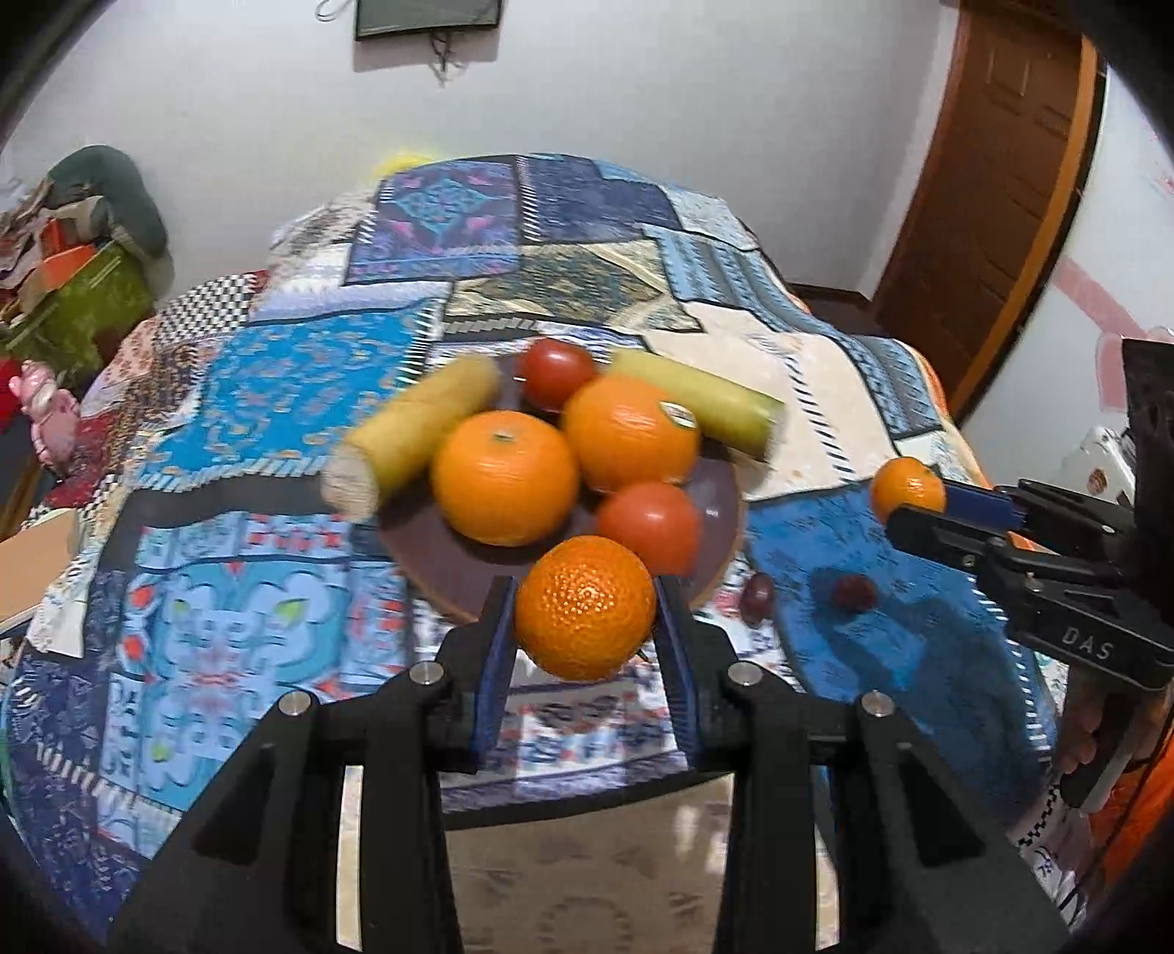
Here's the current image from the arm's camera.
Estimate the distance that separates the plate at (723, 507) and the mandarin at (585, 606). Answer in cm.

Roughly 15.1 centimetres.

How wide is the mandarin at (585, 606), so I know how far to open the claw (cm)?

I'd say 3.7 centimetres.

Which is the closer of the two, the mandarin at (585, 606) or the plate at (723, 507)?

the mandarin

